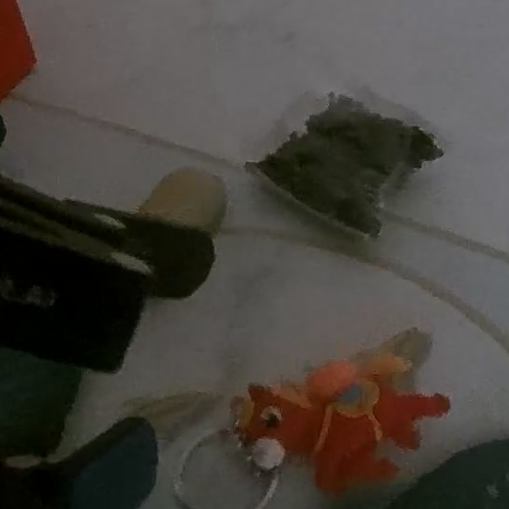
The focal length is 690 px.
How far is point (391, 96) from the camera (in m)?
0.285
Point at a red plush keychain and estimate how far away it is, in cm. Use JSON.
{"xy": [336, 422], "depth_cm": 17.8}
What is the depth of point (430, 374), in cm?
20.1
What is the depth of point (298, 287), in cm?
22.3
